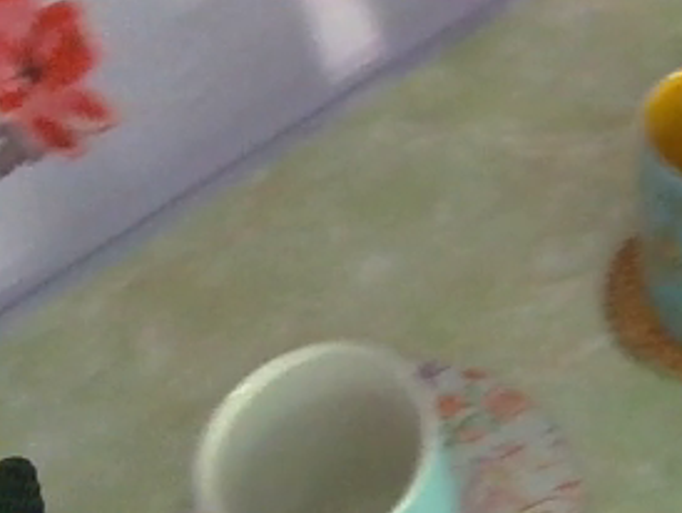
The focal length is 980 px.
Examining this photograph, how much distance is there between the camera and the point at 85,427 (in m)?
0.517

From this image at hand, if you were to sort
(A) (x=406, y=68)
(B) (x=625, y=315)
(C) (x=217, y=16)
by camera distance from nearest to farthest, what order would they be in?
(B) (x=625, y=315)
(C) (x=217, y=16)
(A) (x=406, y=68)

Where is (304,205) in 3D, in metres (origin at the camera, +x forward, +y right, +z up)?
(0.581, -0.020, 0.030)

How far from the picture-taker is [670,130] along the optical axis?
1.341 ft

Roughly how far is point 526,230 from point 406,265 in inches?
2.65

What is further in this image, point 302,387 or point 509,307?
point 509,307

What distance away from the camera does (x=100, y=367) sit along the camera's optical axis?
0.540 meters

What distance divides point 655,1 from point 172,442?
40.9cm

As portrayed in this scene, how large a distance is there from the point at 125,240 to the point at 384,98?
0.179m

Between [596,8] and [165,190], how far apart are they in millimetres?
305

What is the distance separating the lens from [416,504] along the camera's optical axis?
1.088 ft

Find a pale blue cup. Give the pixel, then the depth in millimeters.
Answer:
(327, 509), 444 millimeters

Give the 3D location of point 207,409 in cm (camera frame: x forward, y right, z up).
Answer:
(50.6, -6.3, -7.3)

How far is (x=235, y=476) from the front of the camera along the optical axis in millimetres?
374

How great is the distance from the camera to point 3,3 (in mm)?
509

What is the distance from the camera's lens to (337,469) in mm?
425

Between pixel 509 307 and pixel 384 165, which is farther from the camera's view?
pixel 384 165

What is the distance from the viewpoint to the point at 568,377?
1.515ft
